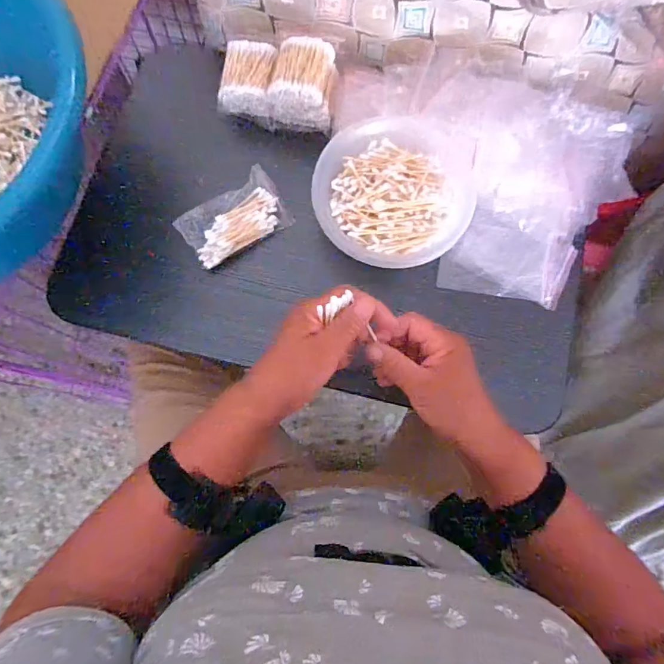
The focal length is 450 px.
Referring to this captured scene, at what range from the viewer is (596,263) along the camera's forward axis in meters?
0.658

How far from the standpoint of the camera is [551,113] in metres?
0.482

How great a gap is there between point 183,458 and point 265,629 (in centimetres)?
15.2

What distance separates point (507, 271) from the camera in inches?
19.98

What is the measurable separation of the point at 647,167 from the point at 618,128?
0.522 ft

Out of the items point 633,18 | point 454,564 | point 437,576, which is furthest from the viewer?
point 633,18

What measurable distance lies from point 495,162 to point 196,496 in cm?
45.1

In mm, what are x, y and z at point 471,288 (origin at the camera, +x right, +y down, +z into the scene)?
(164, -51, 517)

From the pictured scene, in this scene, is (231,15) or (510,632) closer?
(510,632)

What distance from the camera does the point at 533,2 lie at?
1.090ft

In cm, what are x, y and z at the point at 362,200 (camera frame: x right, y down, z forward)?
(3.3, -14.1, 47.7)

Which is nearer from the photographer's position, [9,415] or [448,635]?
[448,635]

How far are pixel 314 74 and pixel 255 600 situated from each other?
49.7 centimetres

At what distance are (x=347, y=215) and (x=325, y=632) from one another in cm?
37.3

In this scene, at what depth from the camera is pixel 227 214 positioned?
0.498 m

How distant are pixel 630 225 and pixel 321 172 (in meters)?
0.453

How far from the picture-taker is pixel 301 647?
220 millimetres

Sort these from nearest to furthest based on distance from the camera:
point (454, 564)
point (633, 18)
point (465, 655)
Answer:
point (465, 655) < point (454, 564) < point (633, 18)

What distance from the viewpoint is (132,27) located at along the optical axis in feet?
1.960

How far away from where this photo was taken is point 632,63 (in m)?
0.513

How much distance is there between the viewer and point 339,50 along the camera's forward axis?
1.745ft

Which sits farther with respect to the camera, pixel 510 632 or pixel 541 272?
pixel 541 272

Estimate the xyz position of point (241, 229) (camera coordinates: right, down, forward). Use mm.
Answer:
(-100, -114, 499)
